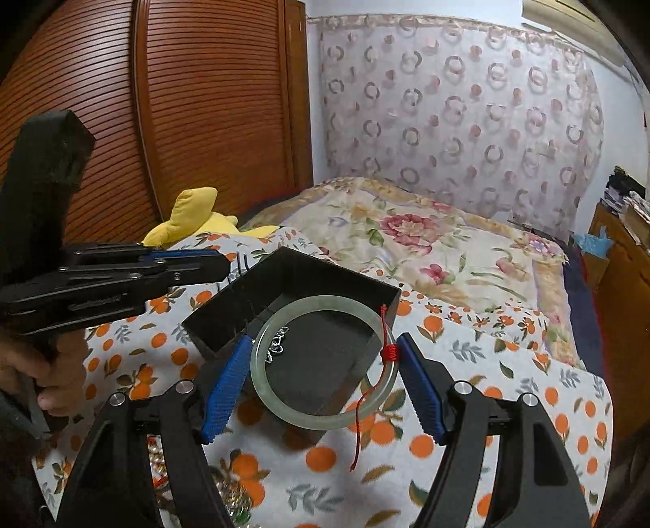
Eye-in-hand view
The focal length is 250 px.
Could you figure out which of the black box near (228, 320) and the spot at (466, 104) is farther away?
The spot at (466, 104).

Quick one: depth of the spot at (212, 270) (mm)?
150 mm.

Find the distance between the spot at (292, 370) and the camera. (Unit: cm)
20.0 cm.

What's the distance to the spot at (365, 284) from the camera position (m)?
0.209 m.

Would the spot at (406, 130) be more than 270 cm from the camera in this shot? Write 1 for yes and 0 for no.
0

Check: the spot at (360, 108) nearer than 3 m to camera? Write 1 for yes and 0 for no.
1

